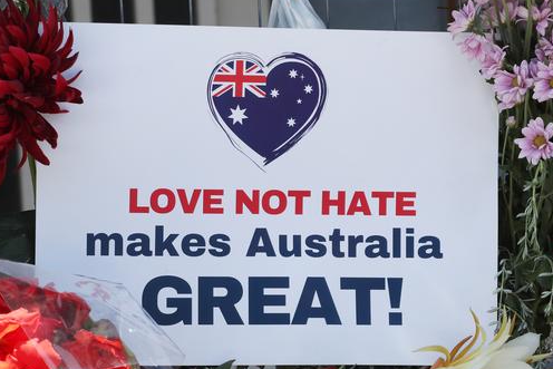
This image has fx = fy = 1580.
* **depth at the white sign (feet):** 5
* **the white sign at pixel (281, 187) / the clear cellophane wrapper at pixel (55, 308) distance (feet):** 1
